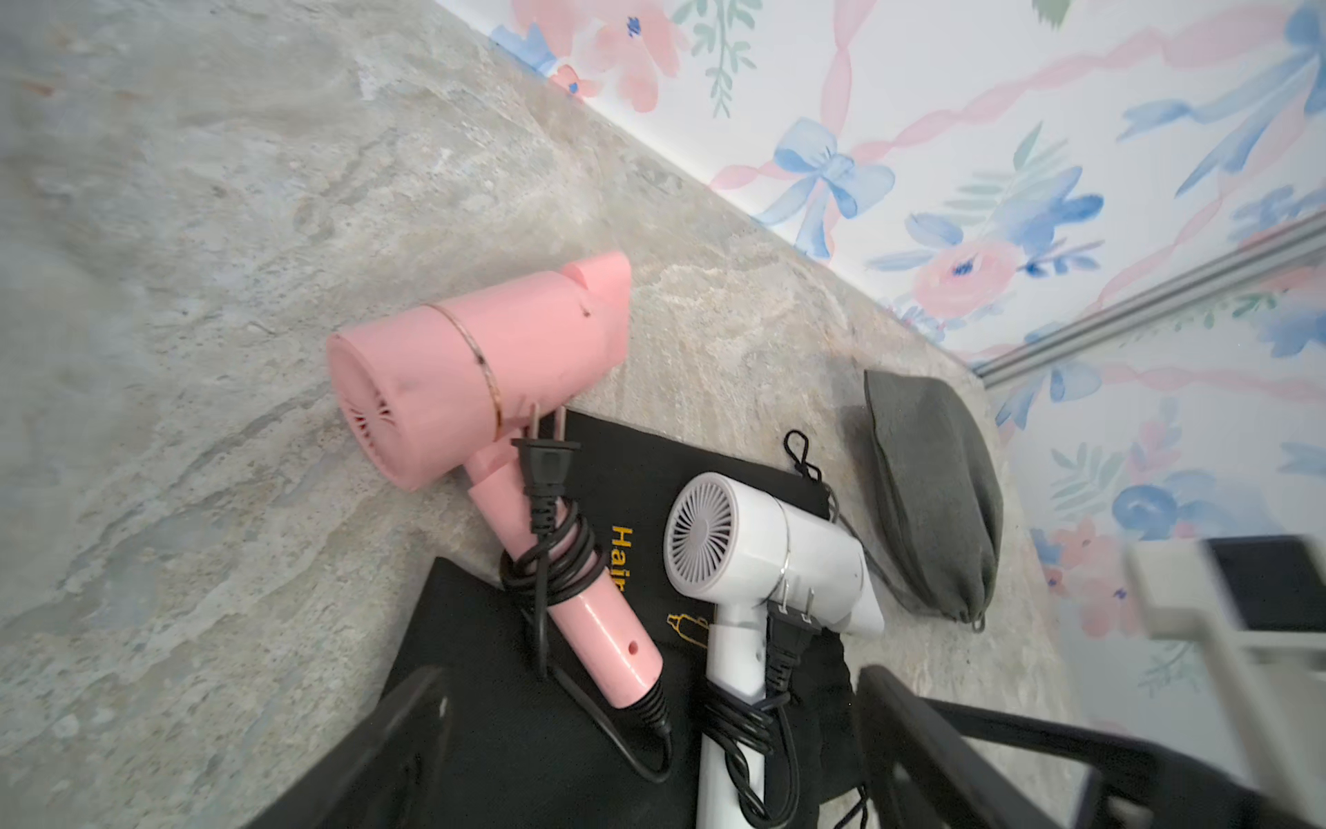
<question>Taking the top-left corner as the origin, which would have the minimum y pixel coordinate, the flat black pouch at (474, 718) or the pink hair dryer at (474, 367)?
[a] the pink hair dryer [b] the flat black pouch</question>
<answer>a</answer>
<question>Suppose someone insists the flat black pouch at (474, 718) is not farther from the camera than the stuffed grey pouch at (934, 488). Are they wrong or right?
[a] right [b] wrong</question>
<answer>a</answer>
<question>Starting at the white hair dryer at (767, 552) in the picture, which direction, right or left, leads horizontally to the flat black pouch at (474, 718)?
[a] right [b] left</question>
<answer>b</answer>
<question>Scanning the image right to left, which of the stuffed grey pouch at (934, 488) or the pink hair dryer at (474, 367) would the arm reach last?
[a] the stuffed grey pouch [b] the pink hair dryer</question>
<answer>b</answer>
